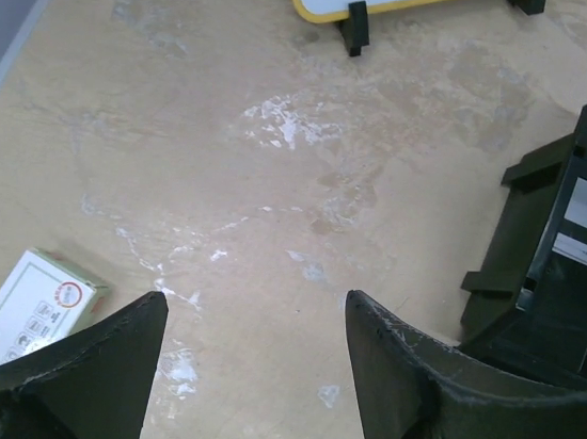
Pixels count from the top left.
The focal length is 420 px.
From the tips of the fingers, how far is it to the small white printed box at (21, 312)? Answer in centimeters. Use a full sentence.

Measured from the fingertips, the small white printed box at (21, 312) is 20.8 cm away.

